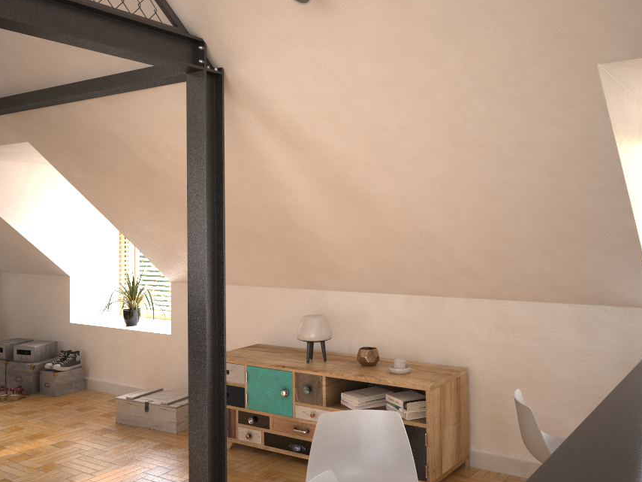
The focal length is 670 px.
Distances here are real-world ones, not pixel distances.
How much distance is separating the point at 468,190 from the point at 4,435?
13.2 feet

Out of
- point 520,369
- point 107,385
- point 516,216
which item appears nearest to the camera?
point 516,216

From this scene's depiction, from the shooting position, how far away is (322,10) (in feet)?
9.36

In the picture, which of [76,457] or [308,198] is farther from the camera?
[76,457]

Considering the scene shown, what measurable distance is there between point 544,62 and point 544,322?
1.92 metres

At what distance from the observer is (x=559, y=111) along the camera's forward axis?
2.83 meters

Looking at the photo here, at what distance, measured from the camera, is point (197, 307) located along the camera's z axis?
3.36m

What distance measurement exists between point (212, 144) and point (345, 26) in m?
0.97

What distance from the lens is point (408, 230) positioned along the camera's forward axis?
156 inches

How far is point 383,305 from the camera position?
15.4ft

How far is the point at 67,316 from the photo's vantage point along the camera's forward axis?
6.79 metres

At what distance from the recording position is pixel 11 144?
4959 millimetres

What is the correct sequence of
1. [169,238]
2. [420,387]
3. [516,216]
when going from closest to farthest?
[516,216], [420,387], [169,238]

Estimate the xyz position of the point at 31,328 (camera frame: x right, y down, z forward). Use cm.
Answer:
(-305, 91, 715)

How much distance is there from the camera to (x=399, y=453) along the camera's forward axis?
251cm

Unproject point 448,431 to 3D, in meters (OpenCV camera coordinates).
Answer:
(0.77, 1.15, 4.08)

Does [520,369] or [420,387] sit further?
[520,369]

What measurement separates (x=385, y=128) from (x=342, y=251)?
1.30 m

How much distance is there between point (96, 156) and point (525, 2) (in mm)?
3179

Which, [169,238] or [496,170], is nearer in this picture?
[496,170]

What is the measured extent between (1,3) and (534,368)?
3.43m

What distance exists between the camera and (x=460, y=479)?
13.6ft

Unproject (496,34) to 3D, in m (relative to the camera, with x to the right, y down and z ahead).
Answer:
(0.71, -0.83, 2.63)
